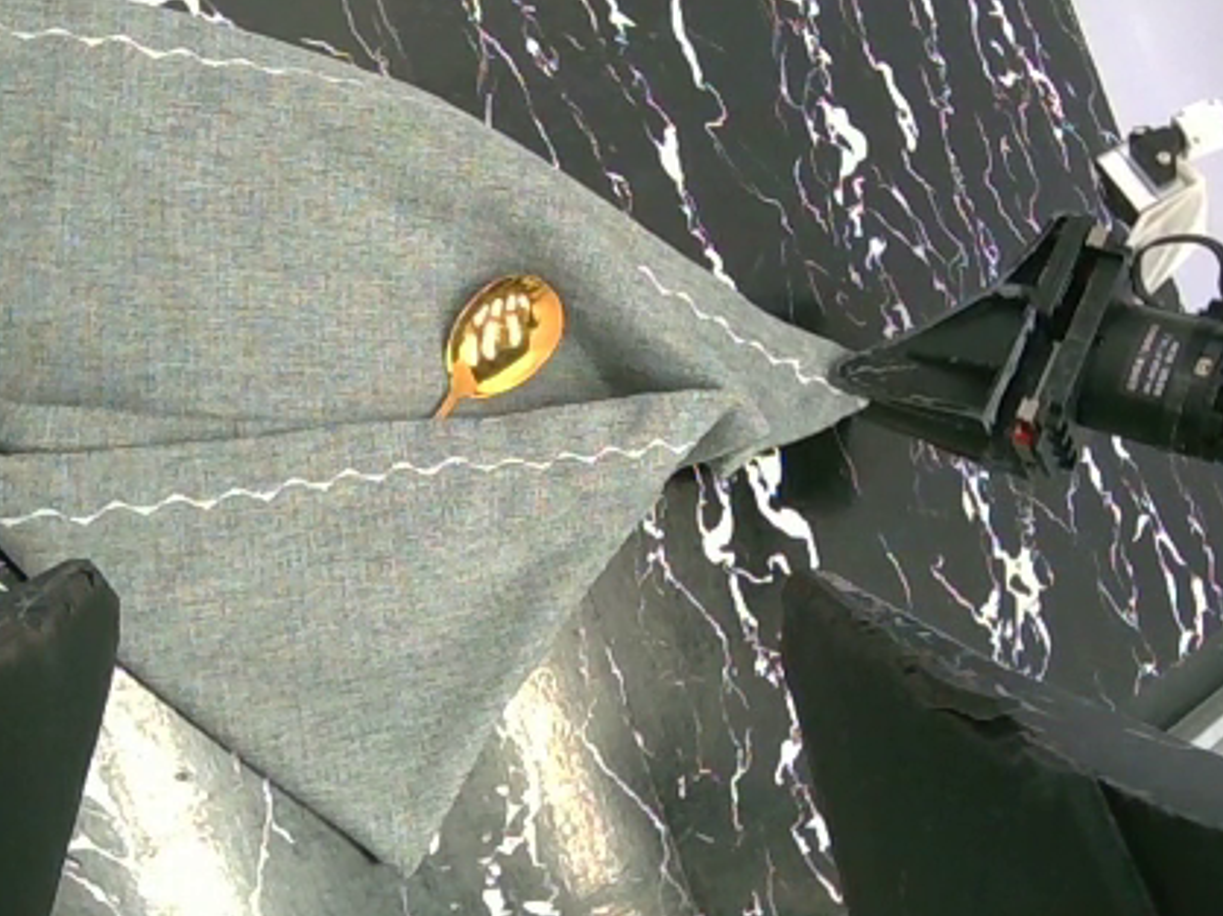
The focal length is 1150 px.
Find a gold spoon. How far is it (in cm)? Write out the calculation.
Position in the image: (507, 332)
Edge pixels: (445, 395), (551, 289)
Span in the image = √((551 - 445)² + (395 - 289)²) = 150 px
Physical span ≈ 6.0 cm
Distance from the camera = focal length × physical span / span in the image = 1150 × 6.0 / 150 = 46.0 cm
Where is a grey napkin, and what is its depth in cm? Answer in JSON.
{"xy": [177, 244], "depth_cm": 41.7}
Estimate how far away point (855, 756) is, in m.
0.123
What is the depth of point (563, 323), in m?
0.482
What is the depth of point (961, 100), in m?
0.664
